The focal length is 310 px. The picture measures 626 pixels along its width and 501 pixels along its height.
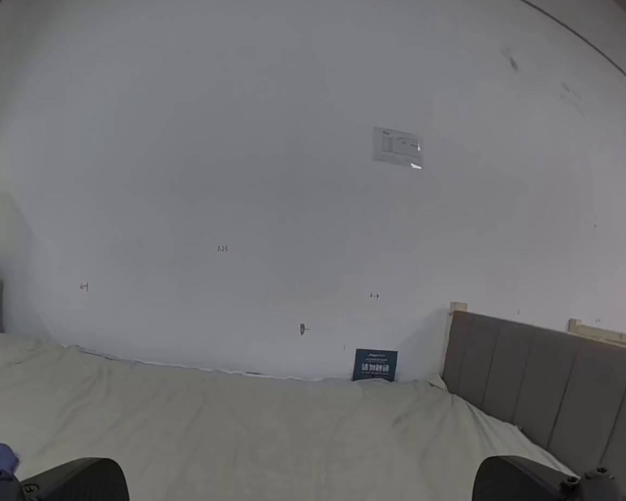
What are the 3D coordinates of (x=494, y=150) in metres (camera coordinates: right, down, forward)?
(0.873, -0.525, 1.305)

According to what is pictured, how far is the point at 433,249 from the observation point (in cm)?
123.1

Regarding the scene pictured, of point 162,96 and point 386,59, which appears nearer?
point 162,96

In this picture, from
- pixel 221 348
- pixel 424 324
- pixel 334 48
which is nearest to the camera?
pixel 221 348

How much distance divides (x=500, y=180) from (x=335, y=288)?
37.84 inches

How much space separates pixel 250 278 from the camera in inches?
45.78

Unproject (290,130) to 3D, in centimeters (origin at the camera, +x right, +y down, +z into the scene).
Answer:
(-9.1, -50.3, 123.4)

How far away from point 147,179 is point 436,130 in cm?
128.0

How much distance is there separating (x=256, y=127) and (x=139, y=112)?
566 millimetres

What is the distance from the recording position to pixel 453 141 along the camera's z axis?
4.233 feet

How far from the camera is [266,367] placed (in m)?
1.127

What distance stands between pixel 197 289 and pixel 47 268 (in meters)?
0.808

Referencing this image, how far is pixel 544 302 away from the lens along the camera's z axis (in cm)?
125.0

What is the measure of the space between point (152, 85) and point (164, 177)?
19.98 inches

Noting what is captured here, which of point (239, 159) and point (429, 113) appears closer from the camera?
point (239, 159)

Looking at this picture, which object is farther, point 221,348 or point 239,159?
point 239,159

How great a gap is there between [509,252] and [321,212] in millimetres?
893

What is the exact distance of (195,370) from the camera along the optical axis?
99.9 centimetres

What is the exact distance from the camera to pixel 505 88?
135.6 centimetres

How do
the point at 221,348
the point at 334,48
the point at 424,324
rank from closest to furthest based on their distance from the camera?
the point at 221,348 < the point at 424,324 < the point at 334,48

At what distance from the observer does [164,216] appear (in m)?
1.160

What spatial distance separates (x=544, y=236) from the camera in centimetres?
128.5

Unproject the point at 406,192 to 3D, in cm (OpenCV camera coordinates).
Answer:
(38.6, -25.2, 124.7)
